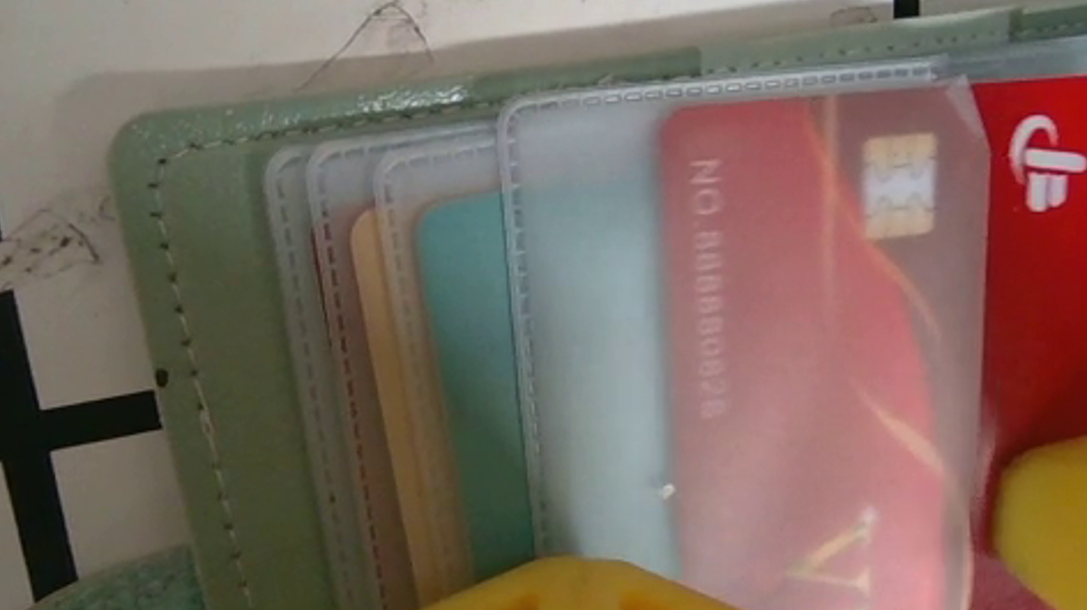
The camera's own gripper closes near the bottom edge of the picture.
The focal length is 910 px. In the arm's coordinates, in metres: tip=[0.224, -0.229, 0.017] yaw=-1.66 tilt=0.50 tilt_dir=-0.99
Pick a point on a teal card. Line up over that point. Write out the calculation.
Teal card: at (475, 380)
Spot straight below the gripper: (546, 563)
Offset right in the image ≈ -0.010 m
Offset up in the image ≈ 0.025 m
Image right, in the arm's axes = (cos(yaw), sin(yaw)) = (cos(-1.66), sin(-1.66)) = (-0.089, -0.996)
Image up, in the arm's axes = (-sin(yaw), cos(yaw)) = (0.996, -0.089)
Move = offset right × image right + offset up × image up = -0.010 × (-0.089, -0.996) + 0.025 × (0.996, -0.089) = (0.026, 0.008) m
Goal = tip + move = (0.224, -0.229) + (0.026, 0.008) = (0.250, -0.221) m
Distance to move = √(0.026² + 0.008²) = 0.027 m
Lined up before the move (within 0.02 m)? 0.027 ≥ 0.02, so no
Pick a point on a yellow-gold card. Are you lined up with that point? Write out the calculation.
Yellow-gold card: at (401, 406)
Spot straight below the gripper: (546, 563)
Offset right in the image ≈ -0.018 m
Offset up in the image ≈ 0.022 m
Image right, in the arm's axes = (cos(yaw), sin(yaw)) = (cos(-1.66), sin(-1.66)) = (-0.089, -0.996)
Image up, in the arm's axes = (-sin(yaw), cos(yaw)) = (0.996, -0.089)
Move = offset right × image right + offset up × image up = -0.018 × (-0.089, -0.996) + 0.022 × (0.996, -0.089) = (0.024, 0.016) m
Goal = tip + move = (0.224, -0.229) + (0.024, 0.016) = (0.248, -0.213) m
Distance to move = √(0.024² + 0.016²) = 0.029 m
Lined up (within 0.02 m)? 0.029 ≥ 0.02, so no
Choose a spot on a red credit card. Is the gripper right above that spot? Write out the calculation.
Red credit card: at (1055, 291)
Spot straight below the gripper: (546, 563)
Offset right in the image ≈ 0.055 m
Offset up in the image ≈ 0.031 m
Image right, in the arm's axes = (cos(yaw), sin(yaw)) = (cos(-1.66), sin(-1.66)) = (-0.089, -0.996)
Image up, in the arm's axes = (-sin(yaw), cos(yaw)) = (0.996, -0.089)
Move = offset right × image right + offset up × image up = 0.055 × (-0.089, -0.996) + 0.031 × (0.996, -0.089) = (0.026, -0.058) m
Goal = tip + move = (0.224, -0.229) + (0.026, -0.058) = (0.250, -0.287) m
Distance to move = √(0.026² + (-0.058)²) = 0.064 m
Lined up (within 0.02 m)? 0.064 ≥ 0.02, so no
